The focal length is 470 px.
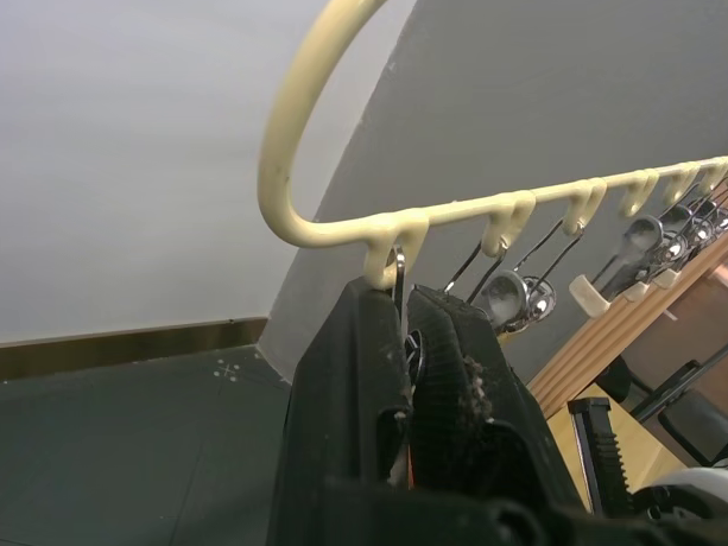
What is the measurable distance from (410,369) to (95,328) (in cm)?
89.3

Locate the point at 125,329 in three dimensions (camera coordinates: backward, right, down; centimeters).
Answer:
(-86.2, -44.7, 10.6)

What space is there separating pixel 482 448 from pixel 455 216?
49 mm

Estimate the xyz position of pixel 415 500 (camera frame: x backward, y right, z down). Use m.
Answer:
(-0.052, 0.006, 0.025)

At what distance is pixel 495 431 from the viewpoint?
6.2 cm

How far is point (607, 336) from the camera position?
1.751ft

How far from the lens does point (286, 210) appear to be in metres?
0.072

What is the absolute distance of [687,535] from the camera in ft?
0.177

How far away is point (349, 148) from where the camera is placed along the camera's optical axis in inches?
39.01

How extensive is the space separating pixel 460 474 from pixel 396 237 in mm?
41

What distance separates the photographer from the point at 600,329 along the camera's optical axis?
0.534 meters

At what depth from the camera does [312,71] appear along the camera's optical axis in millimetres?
63

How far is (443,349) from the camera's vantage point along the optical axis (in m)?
0.074

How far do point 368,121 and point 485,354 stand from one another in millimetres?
935

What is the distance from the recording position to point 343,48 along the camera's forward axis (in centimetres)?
6.4

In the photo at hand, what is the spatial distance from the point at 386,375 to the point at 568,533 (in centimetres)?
2.7

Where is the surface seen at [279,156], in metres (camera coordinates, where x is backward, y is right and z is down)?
(-0.065, -0.012, -0.016)
